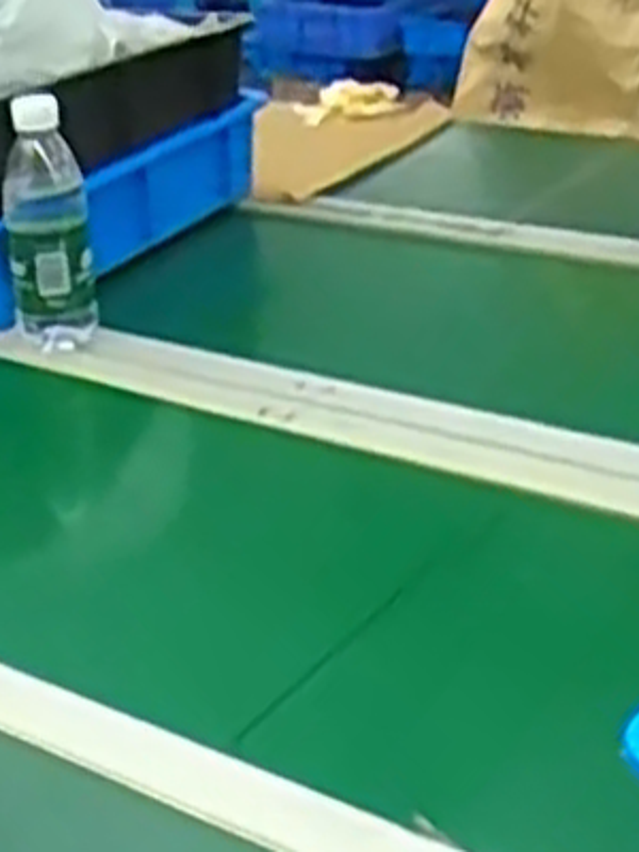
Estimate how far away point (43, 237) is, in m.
1.094
